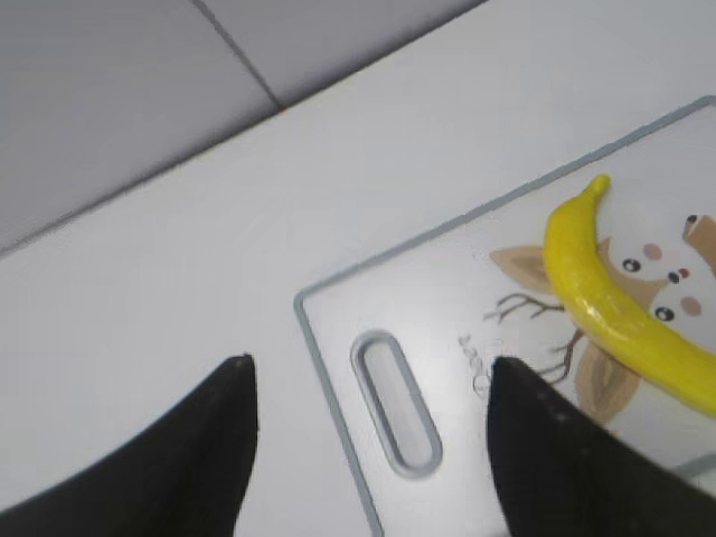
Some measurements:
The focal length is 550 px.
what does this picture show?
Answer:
a yellow banana lying on a white board with a grey rim and a cartoon animal drawn on it, with two dark gripper fingers at the bottom edge.
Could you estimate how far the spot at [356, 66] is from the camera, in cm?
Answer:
51cm.
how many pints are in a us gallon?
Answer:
eight pints
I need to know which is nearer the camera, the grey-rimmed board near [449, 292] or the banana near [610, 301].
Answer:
The banana.
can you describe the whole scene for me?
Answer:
a white board with a grey edge, a slot-shaped handle hole and a cartoon animal face sits on a plain pale surface. a yellow banana lies across the drawing on the right. two dark, blurry gripper fingers poke in from the bottom, and there's a grey area in the top left.
